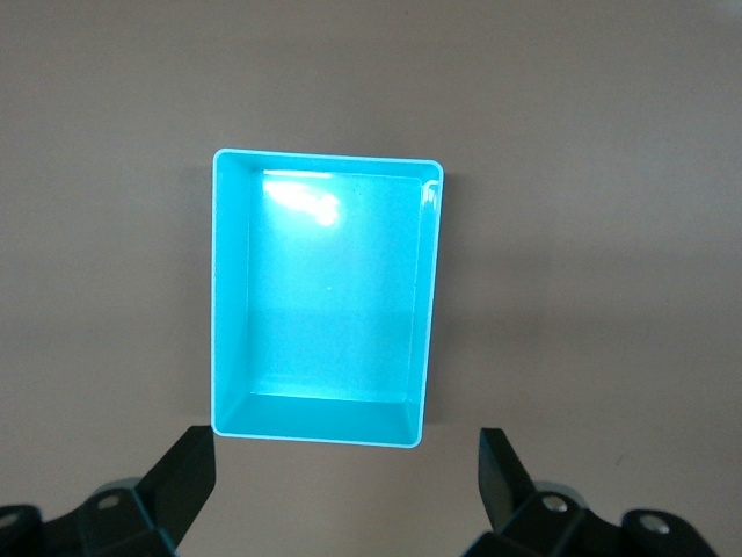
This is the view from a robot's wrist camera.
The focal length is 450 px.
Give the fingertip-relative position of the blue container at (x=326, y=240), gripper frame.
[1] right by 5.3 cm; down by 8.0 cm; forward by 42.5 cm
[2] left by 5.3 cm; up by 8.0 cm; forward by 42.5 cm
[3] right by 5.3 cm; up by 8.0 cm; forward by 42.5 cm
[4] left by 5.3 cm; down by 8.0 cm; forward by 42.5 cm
2
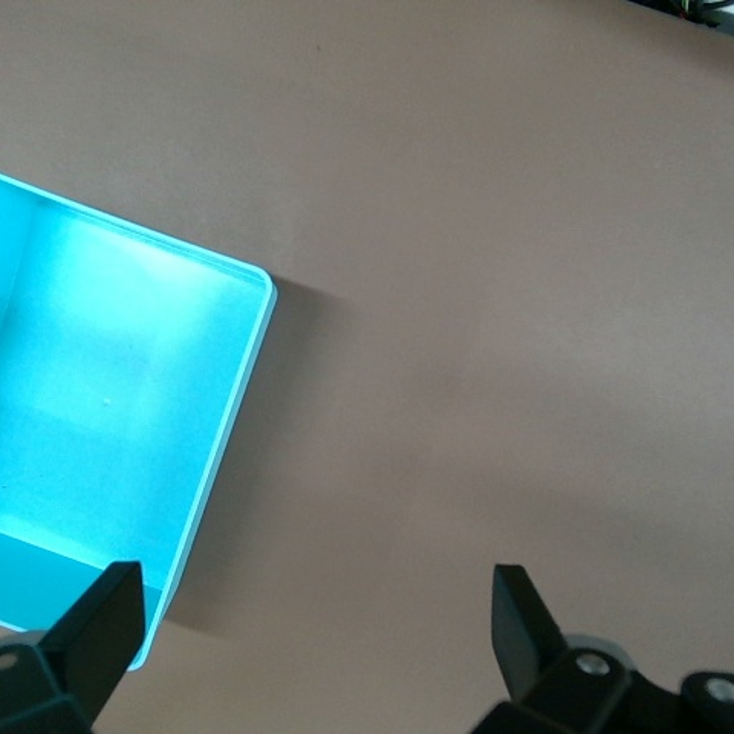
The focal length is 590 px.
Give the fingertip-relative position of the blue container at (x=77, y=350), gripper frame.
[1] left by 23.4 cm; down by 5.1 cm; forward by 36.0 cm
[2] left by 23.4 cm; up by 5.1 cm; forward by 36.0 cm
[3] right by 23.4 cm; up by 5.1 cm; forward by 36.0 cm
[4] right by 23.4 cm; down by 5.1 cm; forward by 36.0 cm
2
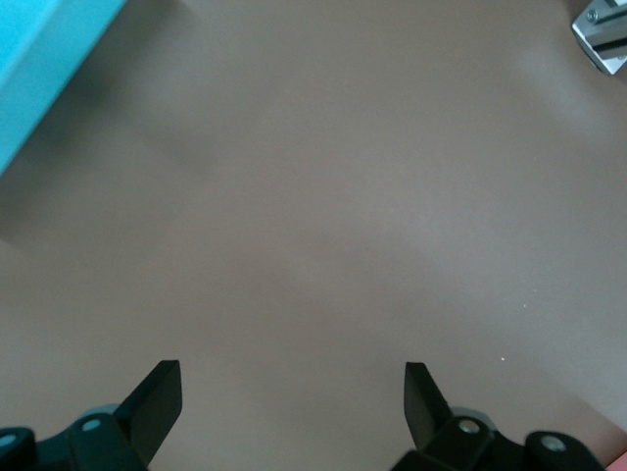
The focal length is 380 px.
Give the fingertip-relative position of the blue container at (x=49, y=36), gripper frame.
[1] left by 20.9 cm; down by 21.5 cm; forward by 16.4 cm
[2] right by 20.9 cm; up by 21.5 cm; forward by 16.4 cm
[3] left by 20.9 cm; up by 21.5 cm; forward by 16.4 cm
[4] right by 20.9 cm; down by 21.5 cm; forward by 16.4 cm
3
